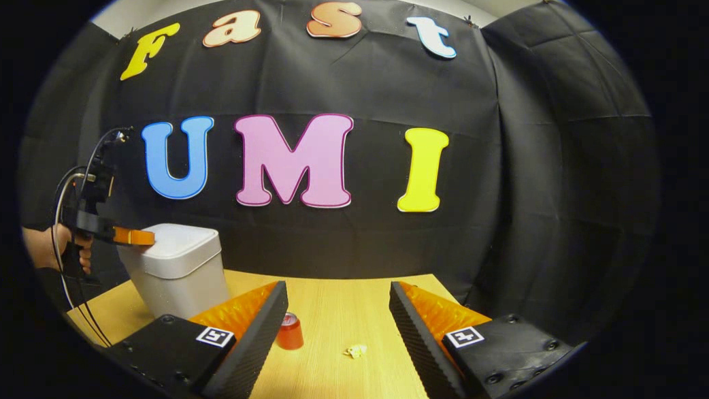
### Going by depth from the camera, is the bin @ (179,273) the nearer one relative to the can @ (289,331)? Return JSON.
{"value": true}

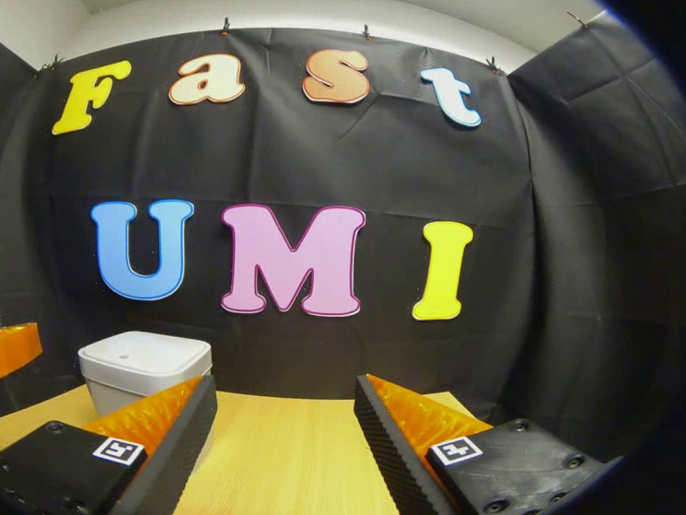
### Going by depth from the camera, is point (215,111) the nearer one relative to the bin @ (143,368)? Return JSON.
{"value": false}

